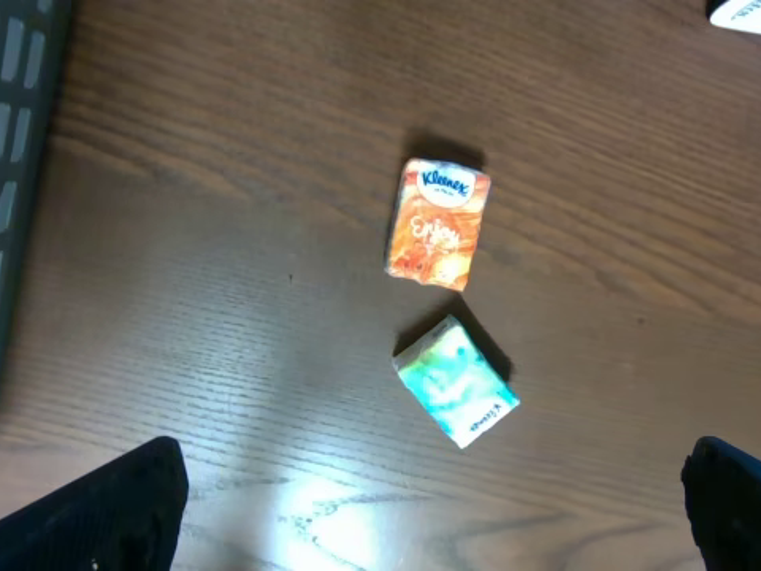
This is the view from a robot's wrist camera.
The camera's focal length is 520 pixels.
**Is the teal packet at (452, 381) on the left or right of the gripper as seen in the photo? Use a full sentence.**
For alignment with the teal packet at (452, 381), the direction of travel is right.

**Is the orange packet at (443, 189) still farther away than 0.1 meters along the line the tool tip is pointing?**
Yes

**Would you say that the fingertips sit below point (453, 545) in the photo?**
No.

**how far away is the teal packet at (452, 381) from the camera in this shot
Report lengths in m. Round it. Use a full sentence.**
The teal packet at (452, 381) is at a depth of 0.33 meters.

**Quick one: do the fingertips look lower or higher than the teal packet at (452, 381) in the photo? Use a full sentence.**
In the photo, the fingertips appear lower than the teal packet at (452, 381).

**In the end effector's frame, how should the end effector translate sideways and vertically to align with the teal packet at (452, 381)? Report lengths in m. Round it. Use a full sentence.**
In the gripper's frame, pointing the fingers straight at the teal packet at (452, 381) calls for a shift of 0.01 meters to the right and 0.13 meters down.

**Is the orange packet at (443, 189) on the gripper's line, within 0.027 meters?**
Yes

